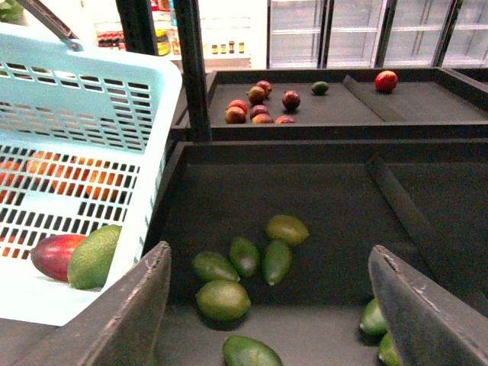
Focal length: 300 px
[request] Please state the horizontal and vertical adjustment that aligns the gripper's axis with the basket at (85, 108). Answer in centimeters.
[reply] Shift 23.1 cm to the left and 4.7 cm down.
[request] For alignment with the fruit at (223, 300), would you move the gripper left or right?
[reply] Left, as far as I can tell.
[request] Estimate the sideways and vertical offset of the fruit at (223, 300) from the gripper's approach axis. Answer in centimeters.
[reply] In the end effector's frame, pointing the fingers straight at the fruit at (223, 300) calls for a shift of 4.4 cm to the left and 34.4 cm down.
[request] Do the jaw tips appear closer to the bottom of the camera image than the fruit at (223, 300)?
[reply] No.
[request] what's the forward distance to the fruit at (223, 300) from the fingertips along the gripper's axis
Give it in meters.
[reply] About 0.262 m.
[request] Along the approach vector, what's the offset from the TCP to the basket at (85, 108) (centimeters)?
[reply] 34.3 cm in the pointing direction.
